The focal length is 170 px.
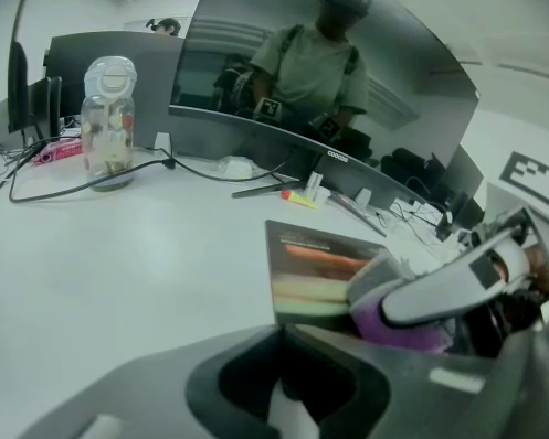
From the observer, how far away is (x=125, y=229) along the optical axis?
0.466 ft

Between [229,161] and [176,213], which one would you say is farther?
[229,161]

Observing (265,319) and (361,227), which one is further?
(361,227)

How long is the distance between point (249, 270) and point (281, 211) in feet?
0.486

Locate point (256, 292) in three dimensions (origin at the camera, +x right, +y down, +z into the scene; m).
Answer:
(-0.015, 0.061, 0.129)

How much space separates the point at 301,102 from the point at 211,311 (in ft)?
1.029

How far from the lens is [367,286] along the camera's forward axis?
0.372 ft

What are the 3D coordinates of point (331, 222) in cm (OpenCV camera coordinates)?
(10.7, 0.4, 30.2)

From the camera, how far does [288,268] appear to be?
16.2cm

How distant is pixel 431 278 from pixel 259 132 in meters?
0.299

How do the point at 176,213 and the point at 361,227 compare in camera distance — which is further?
the point at 361,227

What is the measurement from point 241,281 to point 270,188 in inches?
8.49

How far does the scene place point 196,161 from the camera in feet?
1.246

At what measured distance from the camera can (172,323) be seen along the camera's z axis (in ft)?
0.288

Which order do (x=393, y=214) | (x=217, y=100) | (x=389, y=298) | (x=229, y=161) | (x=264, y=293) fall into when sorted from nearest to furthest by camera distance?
(x=389, y=298) < (x=264, y=293) < (x=217, y=100) < (x=229, y=161) < (x=393, y=214)

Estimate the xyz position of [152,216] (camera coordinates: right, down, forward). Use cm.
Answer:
(-14.3, -0.7, 17.3)

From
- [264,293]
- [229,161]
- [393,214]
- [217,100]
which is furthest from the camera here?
[393,214]

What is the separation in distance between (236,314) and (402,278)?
12.3 centimetres

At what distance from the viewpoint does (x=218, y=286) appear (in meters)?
0.125

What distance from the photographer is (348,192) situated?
0.465 metres

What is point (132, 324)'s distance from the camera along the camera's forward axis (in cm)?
7.6

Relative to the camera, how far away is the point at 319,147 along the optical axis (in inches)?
11.56

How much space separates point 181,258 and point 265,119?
0.250 meters
